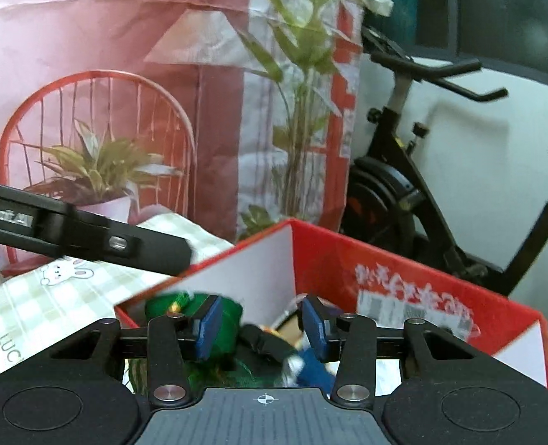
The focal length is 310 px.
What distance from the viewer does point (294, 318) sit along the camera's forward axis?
365 mm

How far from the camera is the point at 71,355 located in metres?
0.064

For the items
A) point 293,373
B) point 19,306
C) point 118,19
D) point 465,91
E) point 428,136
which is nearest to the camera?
point 293,373

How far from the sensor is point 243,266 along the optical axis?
0.298m

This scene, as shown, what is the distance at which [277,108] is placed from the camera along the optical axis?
28.38 inches

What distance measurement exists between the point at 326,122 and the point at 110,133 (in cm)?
56.3

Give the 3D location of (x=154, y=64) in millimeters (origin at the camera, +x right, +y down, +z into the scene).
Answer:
(-223, -299, 504)

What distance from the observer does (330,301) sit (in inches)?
13.86

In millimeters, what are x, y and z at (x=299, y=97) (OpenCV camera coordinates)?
(67, -315, 749)

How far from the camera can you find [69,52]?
394 mm

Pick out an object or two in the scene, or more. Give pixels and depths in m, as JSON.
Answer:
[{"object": "pink printed backdrop", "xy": [110, 41], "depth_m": 0.432}]

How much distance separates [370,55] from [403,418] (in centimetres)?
84.4

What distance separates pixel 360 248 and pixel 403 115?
88.2 cm

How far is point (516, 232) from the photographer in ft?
2.823

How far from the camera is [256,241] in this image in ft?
1.027

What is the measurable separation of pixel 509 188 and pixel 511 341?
89.0cm

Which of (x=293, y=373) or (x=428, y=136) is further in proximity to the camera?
(x=428, y=136)

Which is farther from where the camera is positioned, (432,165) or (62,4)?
(432,165)
